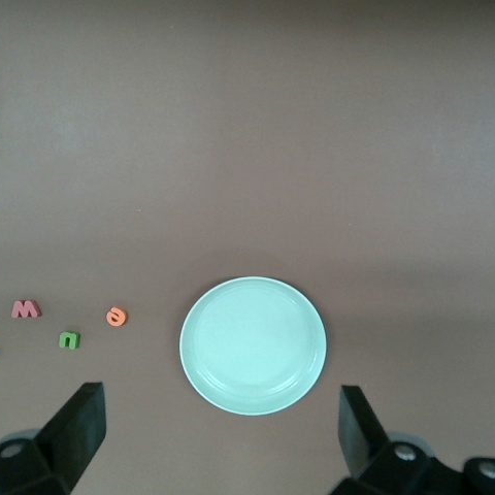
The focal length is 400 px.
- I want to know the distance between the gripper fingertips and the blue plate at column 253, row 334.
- 39.9 centimetres.
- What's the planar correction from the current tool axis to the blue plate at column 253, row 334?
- Right: 1.6 centimetres, down: 10.5 centimetres.
